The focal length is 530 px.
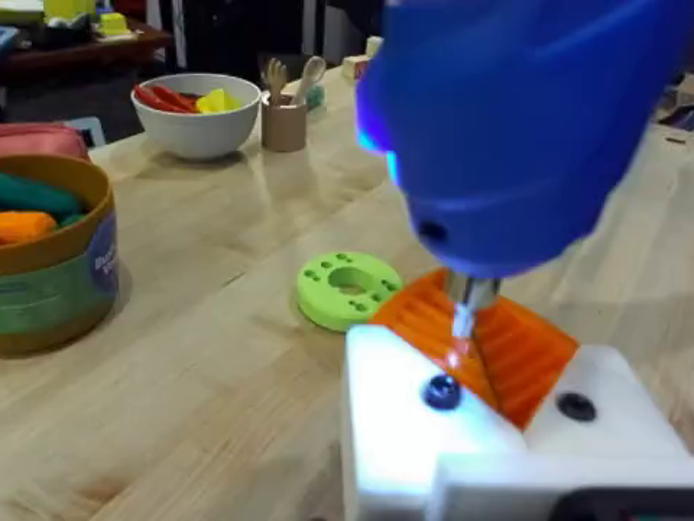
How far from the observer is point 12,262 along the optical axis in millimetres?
314

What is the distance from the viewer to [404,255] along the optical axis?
510 millimetres

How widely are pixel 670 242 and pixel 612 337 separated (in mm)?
201

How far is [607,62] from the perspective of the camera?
7.0cm

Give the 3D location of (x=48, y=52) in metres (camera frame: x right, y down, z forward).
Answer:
(-0.755, -0.524, 1.301)

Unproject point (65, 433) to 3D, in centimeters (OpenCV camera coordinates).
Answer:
(-17.6, 10.8, 32.1)

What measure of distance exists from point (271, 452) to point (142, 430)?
8.4cm

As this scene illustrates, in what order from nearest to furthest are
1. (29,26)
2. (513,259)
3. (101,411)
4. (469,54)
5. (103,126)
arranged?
(469,54) → (513,259) → (101,411) → (29,26) → (103,126)

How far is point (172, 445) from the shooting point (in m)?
0.321

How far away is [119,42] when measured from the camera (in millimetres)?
1437

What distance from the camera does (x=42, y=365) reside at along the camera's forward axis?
1.190 ft

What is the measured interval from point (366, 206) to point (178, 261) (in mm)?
214

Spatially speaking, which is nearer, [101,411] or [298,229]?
[101,411]

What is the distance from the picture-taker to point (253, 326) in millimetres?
412

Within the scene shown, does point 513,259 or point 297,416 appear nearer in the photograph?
point 513,259

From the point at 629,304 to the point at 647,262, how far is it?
0.083 m

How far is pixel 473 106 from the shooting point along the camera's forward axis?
2.91 inches

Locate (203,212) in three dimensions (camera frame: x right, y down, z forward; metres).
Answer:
(-0.151, -0.051, 0.547)

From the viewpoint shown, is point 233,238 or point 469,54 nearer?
point 469,54

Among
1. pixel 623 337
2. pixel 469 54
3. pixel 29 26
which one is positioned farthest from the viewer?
pixel 29 26

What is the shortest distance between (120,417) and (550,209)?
1.068 feet

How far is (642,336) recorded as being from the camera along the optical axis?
0.442m

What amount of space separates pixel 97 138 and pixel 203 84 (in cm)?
97.5
